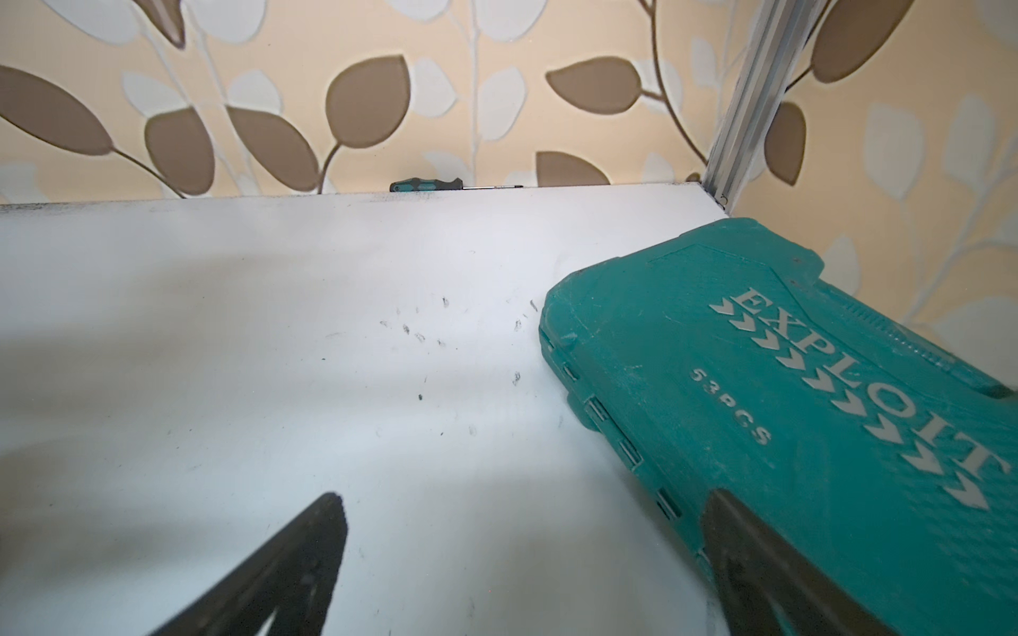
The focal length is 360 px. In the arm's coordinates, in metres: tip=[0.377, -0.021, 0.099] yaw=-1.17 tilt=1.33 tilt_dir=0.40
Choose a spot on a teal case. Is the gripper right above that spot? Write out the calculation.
Teal case: at (747, 385)
Going straight down, the gripper lands at: (519, 610)
Gap right in the picture ≈ 0.109 m
Gap up in the picture ≈ 0.069 m
Picture right, in the arm's axes = (cos(yaw), sin(yaw)) = (cos(-1.17), sin(-1.17)) = (0.390, -0.921)
Picture up, in the arm's axes = (-sin(yaw), cos(yaw)) = (0.921, 0.390)
Move = gap right × picture right + gap up × picture up = 0.109 × (0.390, -0.921) + 0.069 × (0.921, 0.390) = (0.106, -0.073) m
Goal = tip + move = (0.377, -0.021) + (0.106, -0.073) = (0.483, -0.094) m
Distance to move = √(0.106² + (-0.073)²) = 0.129 m
Lined up (within 0.02 m)? 0.129 ≥ 0.02, so no
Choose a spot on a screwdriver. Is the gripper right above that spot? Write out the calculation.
Screwdriver: at (415, 184)
Going straight down, the gripper lands at: (519, 610)
Gap right in the picture ≈ -0.128 m
Gap up in the picture ≈ 0.389 m
Picture right, in the arm's axes = (cos(yaw), sin(yaw)) = (cos(-1.17), sin(-1.17)) = (0.390, -0.921)
Picture up, in the arm's axes = (-sin(yaw), cos(yaw)) = (0.921, 0.390)
Move = gap right × picture right + gap up × picture up = -0.128 × (0.390, -0.921) + 0.389 × (0.921, 0.390) = (0.308, 0.270) m
Goal = tip + move = (0.377, -0.021) + (0.308, 0.270) = (0.685, 0.249) m
Distance to move = √(0.308² + 0.270²) = 0.410 m
Lined up (within 0.02 m)? 0.410 ≥ 0.02, so no
